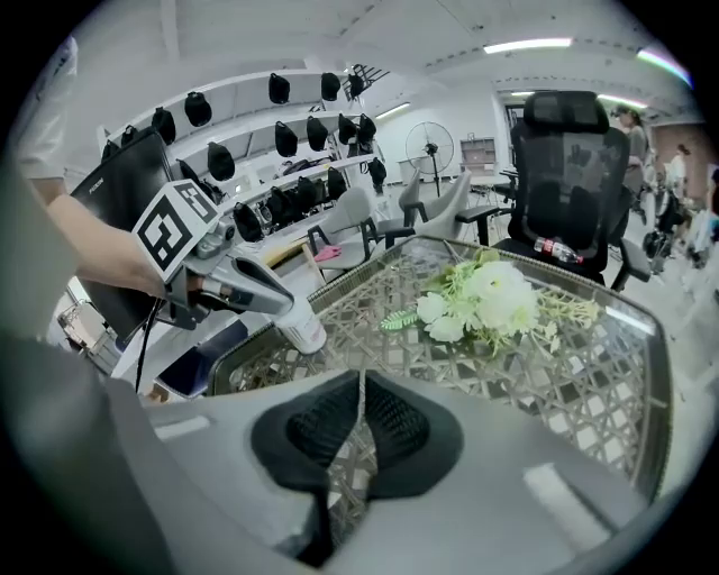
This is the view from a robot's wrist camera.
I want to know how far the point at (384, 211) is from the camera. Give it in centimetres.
Roughly 166.4 centimetres from the viewpoint.
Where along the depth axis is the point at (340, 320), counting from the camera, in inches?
Looks like 12.0 inches.
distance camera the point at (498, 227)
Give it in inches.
Roughly 64.4 inches from the viewpoint.
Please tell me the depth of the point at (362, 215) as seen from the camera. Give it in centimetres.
I'd say 116.6 centimetres.
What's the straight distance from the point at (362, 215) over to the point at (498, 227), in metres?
They're about 1.697 metres apart.
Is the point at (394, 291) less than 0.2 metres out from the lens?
Nope
